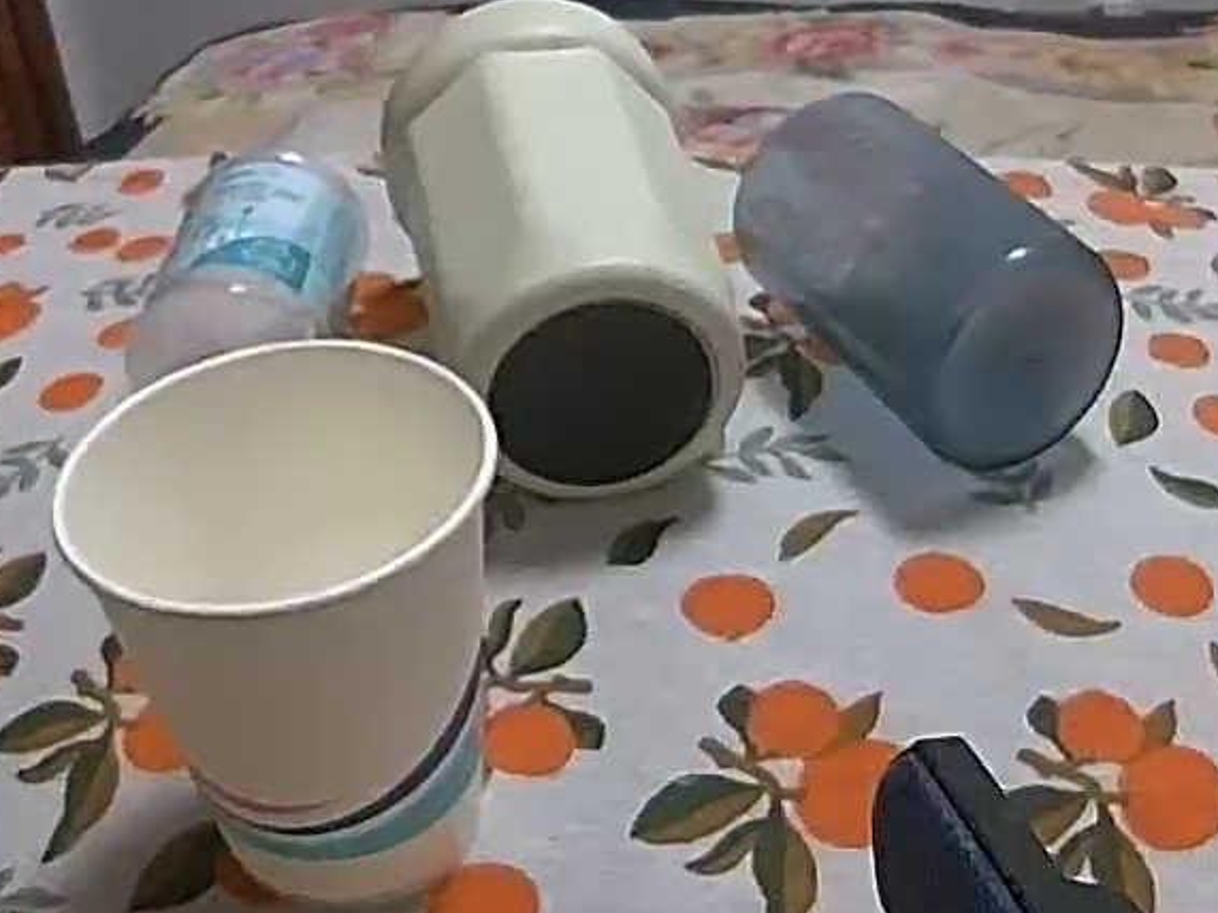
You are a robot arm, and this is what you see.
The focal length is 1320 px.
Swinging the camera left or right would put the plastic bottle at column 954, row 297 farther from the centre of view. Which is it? left
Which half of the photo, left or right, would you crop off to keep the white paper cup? right
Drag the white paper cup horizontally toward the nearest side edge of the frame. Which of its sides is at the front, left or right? left
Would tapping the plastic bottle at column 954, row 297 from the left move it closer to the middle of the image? no
